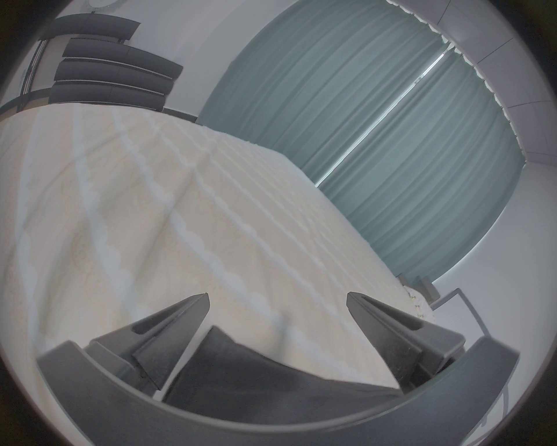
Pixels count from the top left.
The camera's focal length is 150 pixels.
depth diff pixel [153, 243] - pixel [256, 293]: -3.9 cm
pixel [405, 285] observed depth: 110.1 cm
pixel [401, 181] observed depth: 104.8 cm
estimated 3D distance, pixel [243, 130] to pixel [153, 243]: 173.3 cm
